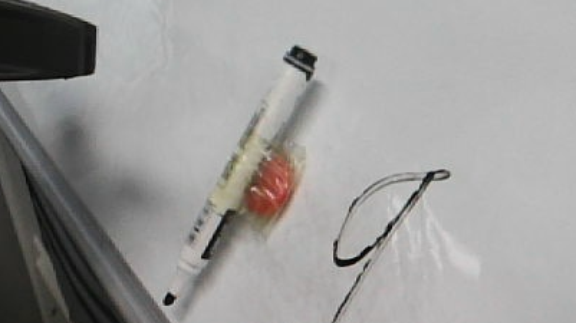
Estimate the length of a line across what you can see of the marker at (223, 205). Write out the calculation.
True size ≈ 13.6 cm
Opposite edges: (169, 305), (307, 51)
Apparent size = sqrt((307 - 169)^2 + (305 - 51)^2) = 289 px
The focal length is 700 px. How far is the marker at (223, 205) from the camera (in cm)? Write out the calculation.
Depth = focal length * true size / apparent size = 700 * 13.6 / 289 = 32.9 cm
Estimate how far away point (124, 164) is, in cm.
42.6
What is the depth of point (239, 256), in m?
0.339
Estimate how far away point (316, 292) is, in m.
0.301
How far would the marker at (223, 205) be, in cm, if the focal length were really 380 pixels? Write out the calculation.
Depth = focal length * true size / apparent size = 380 * 13.6 / 289 = 17.9 cm
